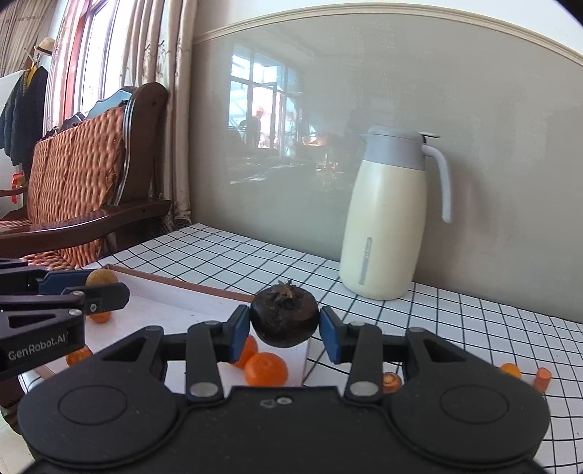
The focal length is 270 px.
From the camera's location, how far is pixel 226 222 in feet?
2.378

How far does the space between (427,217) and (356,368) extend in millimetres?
485

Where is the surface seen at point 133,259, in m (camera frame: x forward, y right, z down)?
(0.495, -0.310, 0.024)

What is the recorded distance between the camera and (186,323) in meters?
0.335

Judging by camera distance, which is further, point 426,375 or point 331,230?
point 331,230

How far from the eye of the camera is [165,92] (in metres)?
0.617

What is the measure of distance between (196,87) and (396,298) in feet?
2.395

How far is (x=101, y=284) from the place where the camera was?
142 mm

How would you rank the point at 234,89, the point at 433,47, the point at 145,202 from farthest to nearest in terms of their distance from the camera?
the point at 145,202 → the point at 234,89 → the point at 433,47

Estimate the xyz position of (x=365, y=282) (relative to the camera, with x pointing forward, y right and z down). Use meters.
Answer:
(0.415, 0.128, 0.054)

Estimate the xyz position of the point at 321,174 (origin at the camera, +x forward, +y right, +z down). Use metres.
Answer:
(0.557, 0.079, -0.154)

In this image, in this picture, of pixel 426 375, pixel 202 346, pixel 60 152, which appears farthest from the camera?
pixel 60 152

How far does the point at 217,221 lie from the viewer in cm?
73.9

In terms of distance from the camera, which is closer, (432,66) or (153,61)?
(432,66)

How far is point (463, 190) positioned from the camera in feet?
1.376

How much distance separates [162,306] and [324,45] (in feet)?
1.921

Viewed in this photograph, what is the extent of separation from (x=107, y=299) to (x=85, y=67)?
2197 millimetres

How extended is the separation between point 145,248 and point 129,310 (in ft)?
0.776

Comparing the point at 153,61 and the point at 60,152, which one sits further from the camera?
the point at 60,152

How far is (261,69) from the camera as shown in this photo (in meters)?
0.543

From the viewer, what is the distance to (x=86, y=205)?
25.70 inches

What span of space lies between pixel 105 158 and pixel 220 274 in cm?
50.9

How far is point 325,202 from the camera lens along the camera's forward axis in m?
0.569
